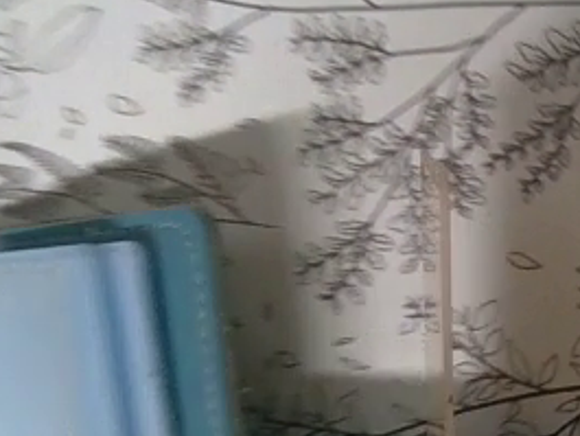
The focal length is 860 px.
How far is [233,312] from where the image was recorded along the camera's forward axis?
0.557 ft

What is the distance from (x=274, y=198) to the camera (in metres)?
0.164

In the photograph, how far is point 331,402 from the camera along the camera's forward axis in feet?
0.524

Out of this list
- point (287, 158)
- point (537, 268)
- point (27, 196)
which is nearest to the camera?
point (537, 268)

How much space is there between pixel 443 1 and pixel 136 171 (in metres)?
0.071

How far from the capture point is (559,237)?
0.137 metres

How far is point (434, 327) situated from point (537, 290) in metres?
0.020

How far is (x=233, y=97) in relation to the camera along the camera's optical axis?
16.8 centimetres

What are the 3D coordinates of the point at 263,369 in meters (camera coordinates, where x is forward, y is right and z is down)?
(0.167, -0.005, 0.029)

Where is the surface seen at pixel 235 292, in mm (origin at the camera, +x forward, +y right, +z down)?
(169, -10, 15)

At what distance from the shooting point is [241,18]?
0.166 metres

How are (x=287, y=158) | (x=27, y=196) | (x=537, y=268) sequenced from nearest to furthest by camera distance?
(x=537, y=268) → (x=287, y=158) → (x=27, y=196)

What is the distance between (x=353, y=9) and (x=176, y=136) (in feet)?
0.145

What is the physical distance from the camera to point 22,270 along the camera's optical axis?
0.150 meters

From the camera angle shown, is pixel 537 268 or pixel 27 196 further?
pixel 27 196

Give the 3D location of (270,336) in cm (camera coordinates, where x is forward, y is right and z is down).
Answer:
(16.6, -0.3, 2.3)

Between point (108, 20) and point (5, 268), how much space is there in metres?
0.058

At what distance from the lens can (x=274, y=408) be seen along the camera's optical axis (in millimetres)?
166

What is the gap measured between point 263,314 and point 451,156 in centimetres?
4.8

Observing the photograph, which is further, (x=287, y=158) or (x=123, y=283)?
(x=287, y=158)

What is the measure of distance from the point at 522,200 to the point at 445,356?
0.097ft

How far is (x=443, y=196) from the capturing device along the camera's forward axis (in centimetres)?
14.6
